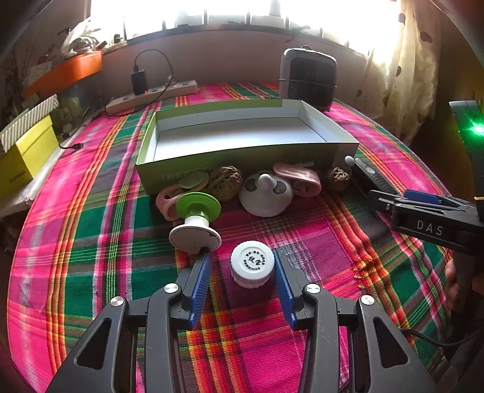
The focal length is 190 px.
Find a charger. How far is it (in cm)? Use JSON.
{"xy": [139, 82], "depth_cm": 35.3}
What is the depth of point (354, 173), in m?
0.191
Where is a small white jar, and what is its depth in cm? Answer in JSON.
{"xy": [252, 267], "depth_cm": 10.6}
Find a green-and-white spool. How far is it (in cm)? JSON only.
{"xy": [197, 221], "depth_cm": 11.6}
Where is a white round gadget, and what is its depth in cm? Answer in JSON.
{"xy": [265, 193], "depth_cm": 14.7}
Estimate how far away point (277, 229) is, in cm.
14.5
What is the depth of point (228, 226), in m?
0.146
